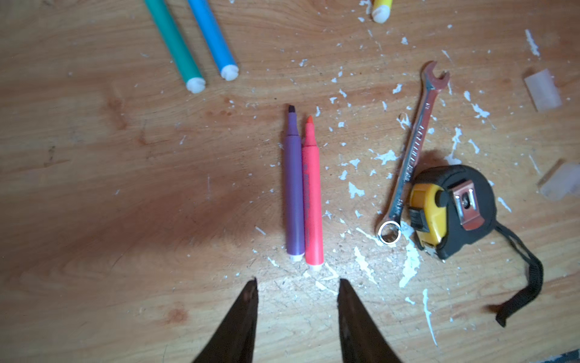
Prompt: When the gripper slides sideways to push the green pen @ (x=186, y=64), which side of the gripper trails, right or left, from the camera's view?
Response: Right

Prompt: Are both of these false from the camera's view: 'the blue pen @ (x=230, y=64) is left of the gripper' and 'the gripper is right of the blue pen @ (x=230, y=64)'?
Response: No

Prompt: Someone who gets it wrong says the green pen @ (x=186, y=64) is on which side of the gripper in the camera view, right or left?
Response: Right

